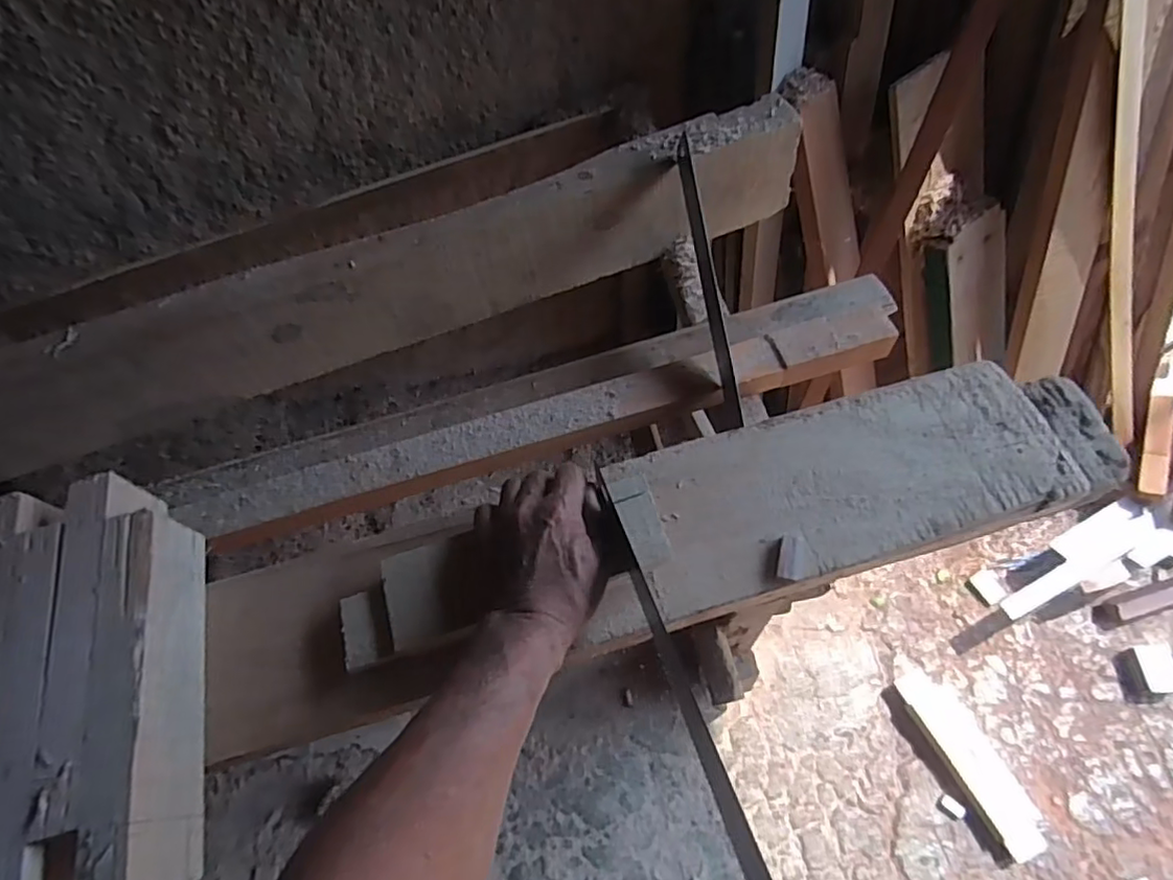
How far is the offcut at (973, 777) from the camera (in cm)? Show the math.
Edge pixels: (909, 671), (1037, 856)
True size ≈ 35.8 cm
Size in pixels = √((1037 − 909)² + (856 − 671)²) = 225 px
Focal length ≈ 640 px
Distance = focal length × true size ÷ size in pixels = 640 × 35.8 ÷ 225 = 101.8 cm
